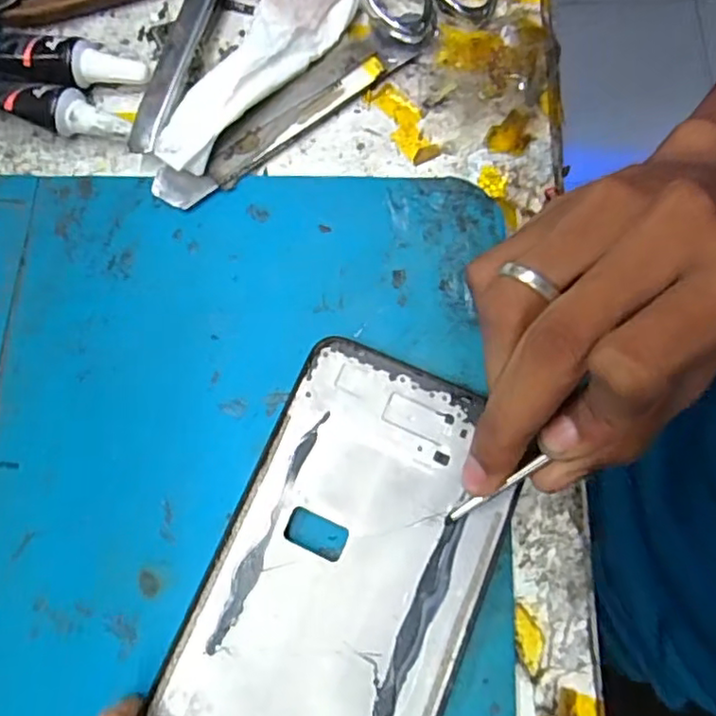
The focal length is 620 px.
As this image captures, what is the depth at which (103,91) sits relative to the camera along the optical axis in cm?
22.7

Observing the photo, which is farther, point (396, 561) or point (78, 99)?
point (78, 99)

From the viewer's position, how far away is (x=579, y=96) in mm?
1223

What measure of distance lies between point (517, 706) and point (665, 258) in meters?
0.126

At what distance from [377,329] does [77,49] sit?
149 mm

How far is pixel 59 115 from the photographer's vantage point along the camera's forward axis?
213 mm

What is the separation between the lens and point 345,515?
7.39 inches

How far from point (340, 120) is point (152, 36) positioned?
0.077m

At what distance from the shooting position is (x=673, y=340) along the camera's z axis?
141mm

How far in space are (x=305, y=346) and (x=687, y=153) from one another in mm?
151

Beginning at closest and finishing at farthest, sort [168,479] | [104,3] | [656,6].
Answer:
[168,479], [104,3], [656,6]

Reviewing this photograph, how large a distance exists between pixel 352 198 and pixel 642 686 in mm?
416

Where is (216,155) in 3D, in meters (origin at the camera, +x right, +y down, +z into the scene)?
(-0.050, -0.072, 0.212)

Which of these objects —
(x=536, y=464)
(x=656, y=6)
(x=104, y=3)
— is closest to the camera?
(x=536, y=464)

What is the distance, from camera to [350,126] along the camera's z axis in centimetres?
21.7

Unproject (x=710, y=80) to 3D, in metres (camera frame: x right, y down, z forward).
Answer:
(0.723, -0.570, 1.201)

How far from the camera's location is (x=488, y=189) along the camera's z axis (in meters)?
0.208

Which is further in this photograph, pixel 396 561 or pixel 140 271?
pixel 140 271

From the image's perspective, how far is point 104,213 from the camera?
21.6 cm

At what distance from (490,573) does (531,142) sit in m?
0.139

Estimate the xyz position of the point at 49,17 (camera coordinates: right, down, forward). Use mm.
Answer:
(-121, -134, 232)

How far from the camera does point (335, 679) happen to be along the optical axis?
179mm

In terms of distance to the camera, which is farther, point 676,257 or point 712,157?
point 712,157
